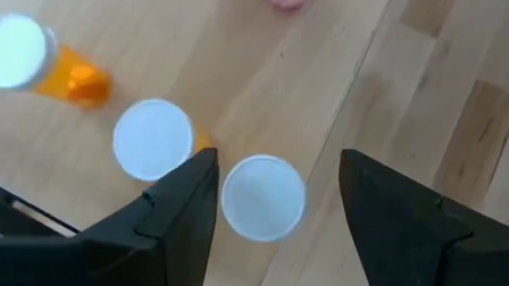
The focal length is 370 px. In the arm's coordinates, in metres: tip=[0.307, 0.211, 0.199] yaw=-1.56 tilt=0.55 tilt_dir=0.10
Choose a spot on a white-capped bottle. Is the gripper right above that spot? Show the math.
White-capped bottle: at (261, 196)
Where the gripper would land: (286, 167)
Gap right in the picture ≈ -0.008 m
Gap up in the picture ≈ -0.009 m
Picture right, in the arm's axes = (cos(yaw), sin(yaw)) = (cos(-1.56), sin(-1.56)) = (0.011, -1.000)
Picture up, in the arm's axes = (-sin(yaw), cos(yaw)) = (1.000, 0.011)
Move = gap right * picture right + gap up * picture up = -0.008 * (0.011, -1.000) + (-0.009) * (1.000, 0.011) = (-0.009, 0.008) m
New position = tip + move = (0.307, 0.211) + (-0.009, 0.008) = (0.298, 0.219) m
Distance to move = sqrt((-0.009)^2 + 0.008^2) = 0.012 m
Lined up (within 0.02 m)? 0.012 < 0.02, so yes
